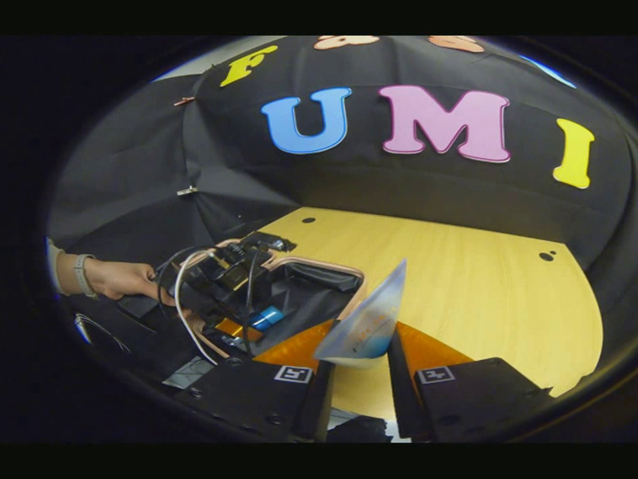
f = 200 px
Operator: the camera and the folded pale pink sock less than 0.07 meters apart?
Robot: folded pale pink sock not visible
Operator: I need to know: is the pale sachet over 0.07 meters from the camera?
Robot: yep
